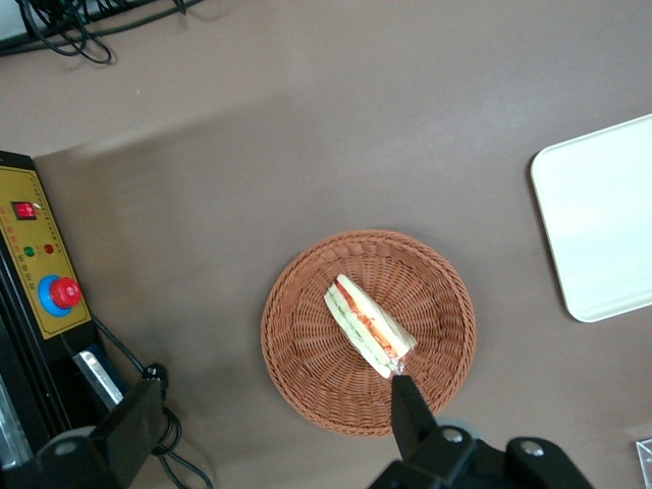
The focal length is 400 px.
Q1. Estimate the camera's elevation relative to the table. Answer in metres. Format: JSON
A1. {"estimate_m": 0.580}

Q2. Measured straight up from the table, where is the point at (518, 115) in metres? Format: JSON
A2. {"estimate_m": 0.000}

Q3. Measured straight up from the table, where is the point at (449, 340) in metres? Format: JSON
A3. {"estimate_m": 0.029}

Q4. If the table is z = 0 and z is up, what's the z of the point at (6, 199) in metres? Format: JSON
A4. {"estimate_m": 0.092}

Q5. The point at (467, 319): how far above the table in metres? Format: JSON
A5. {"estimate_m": 0.056}

